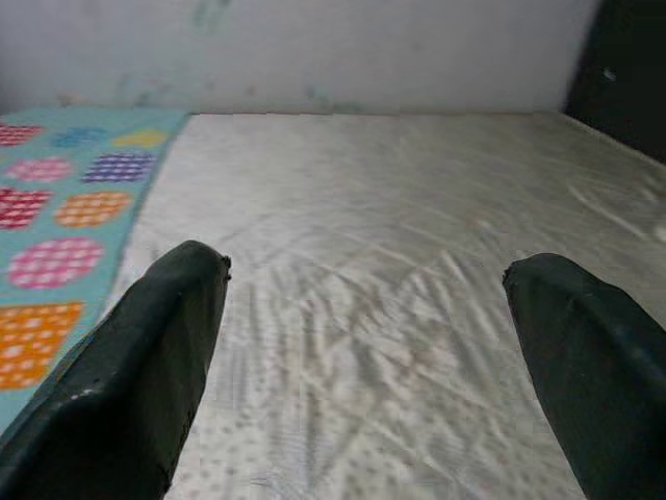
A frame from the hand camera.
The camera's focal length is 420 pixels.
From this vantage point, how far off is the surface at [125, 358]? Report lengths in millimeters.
About 58 millimeters from the camera.
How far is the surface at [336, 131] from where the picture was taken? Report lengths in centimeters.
The surface at [336, 131] sits about 119 centimeters away.
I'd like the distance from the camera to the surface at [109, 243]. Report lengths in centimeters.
69 centimeters, roughly.
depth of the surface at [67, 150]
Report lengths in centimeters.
96 centimeters.
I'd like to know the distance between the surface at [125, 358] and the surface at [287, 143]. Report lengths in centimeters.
Close to 107 centimeters.
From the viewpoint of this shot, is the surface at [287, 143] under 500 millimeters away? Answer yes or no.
no
